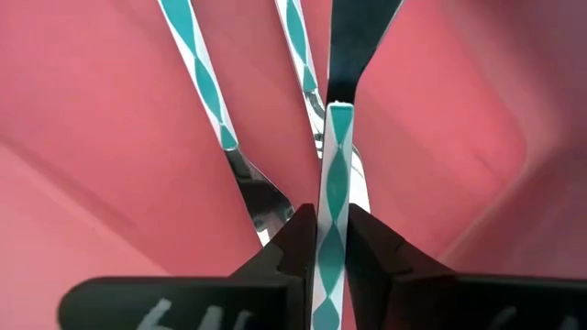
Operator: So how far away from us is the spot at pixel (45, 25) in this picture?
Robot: 10.3 cm
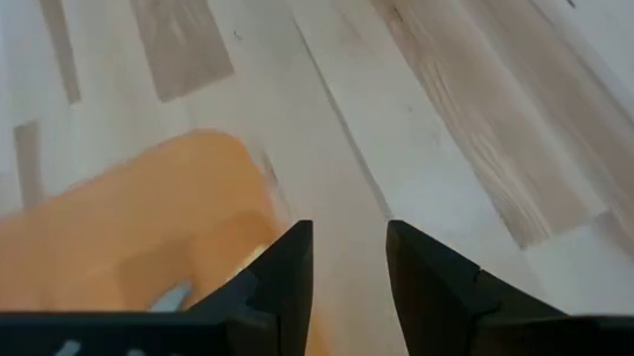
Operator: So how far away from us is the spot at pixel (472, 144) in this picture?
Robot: 18.2 cm
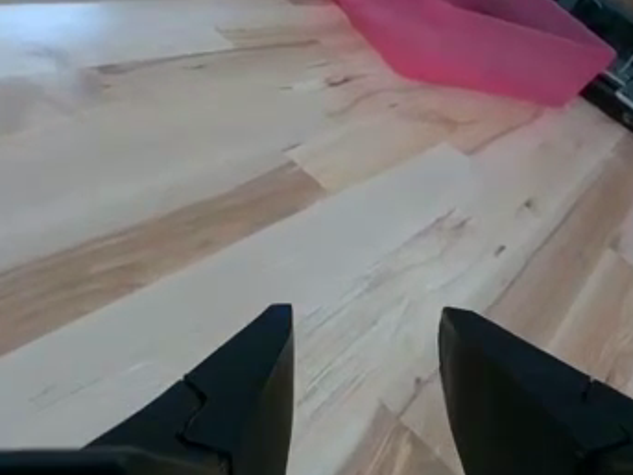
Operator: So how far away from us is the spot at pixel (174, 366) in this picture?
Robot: 20.5 cm
